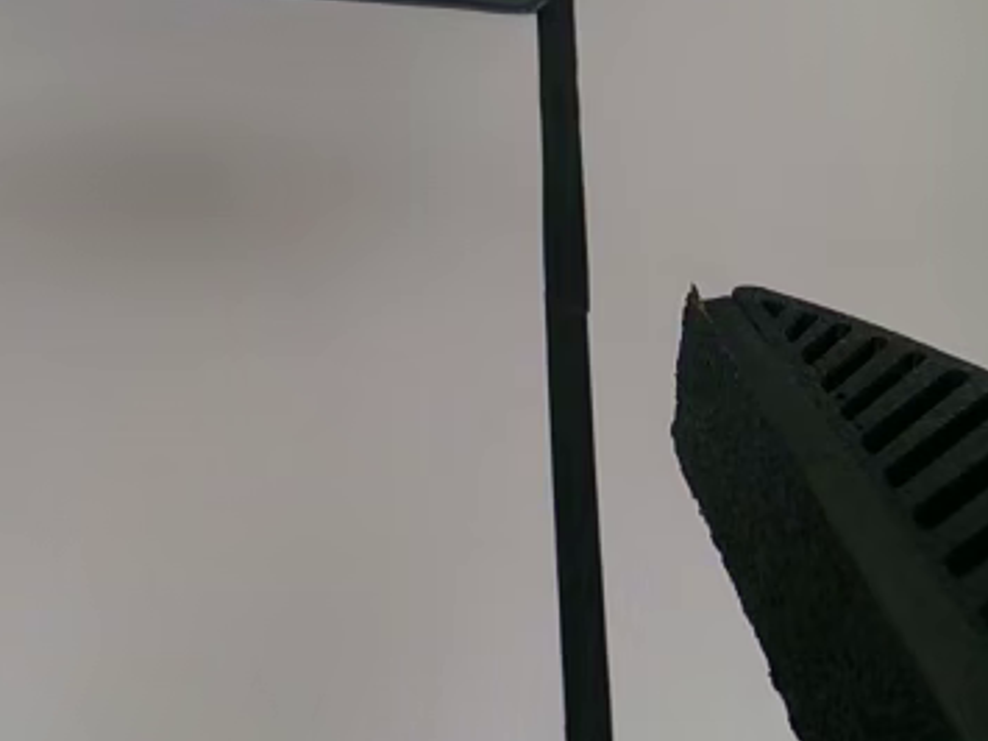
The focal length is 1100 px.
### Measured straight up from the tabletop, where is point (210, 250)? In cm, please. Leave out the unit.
0

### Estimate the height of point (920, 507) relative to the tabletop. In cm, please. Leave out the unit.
36

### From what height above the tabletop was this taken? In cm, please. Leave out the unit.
43

